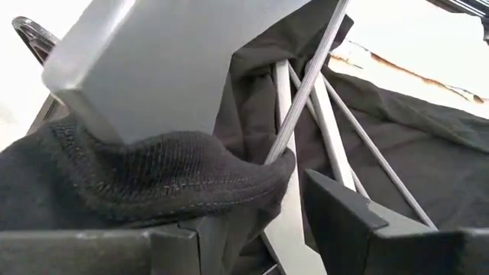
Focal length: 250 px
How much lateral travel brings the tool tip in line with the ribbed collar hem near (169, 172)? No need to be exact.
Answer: Left: 3 centimeters.
